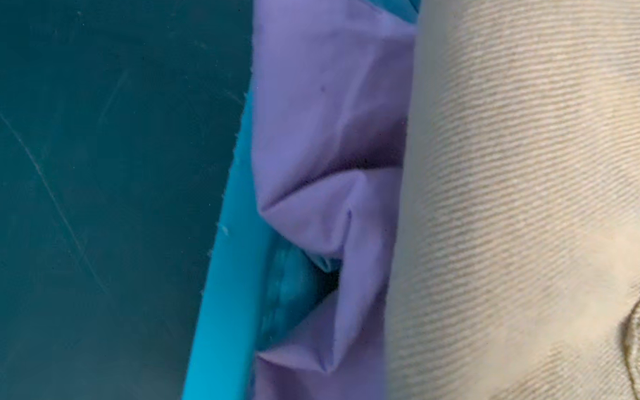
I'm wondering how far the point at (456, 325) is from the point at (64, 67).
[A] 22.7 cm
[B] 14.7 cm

A

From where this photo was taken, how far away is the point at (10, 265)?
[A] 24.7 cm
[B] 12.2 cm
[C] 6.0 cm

A

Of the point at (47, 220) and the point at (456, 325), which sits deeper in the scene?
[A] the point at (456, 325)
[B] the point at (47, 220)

B

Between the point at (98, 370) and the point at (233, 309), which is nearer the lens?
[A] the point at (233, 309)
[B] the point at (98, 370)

A

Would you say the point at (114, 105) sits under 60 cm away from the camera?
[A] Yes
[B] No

A

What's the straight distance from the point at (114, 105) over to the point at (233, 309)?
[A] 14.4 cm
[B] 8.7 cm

A

